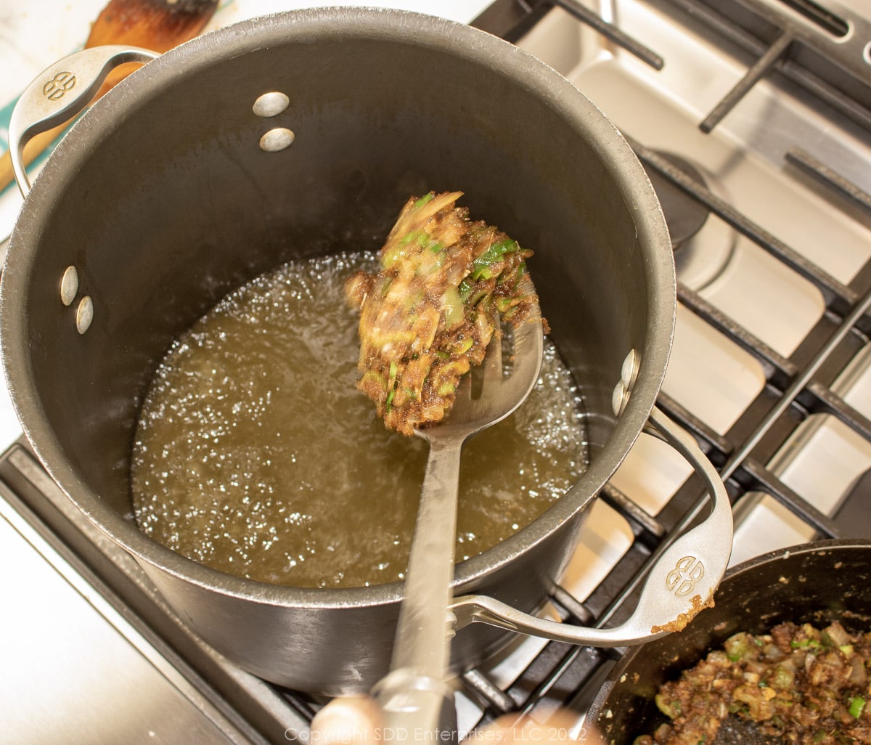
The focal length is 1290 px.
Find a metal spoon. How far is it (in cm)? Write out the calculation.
Position in the image: (435, 540)
Edge pixels: (401, 739), (526, 275)
Span in pixels = √((526 − 401)² + (739 − 275)²) = 481 px
Real span ≈ 18.1 cm
Depth = focal length × real span ÷ span in pixels = 1290 × 18.1 ÷ 481 = 48.5 cm
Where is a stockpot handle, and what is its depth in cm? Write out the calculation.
Position in the image: (665, 579)
Edge pixels: (456, 627), (730, 511)
Span in pixels = √((730 − 456)² + (627 − 511)²) = 298 px
Real span ≈ 11.5 cm
Depth = focal length × real span ÷ span in pixels = 1290 × 11.5 ÷ 298 = 49.8 cm
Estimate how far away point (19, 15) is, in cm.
71.0
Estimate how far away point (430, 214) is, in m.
0.59
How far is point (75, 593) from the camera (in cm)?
60.9
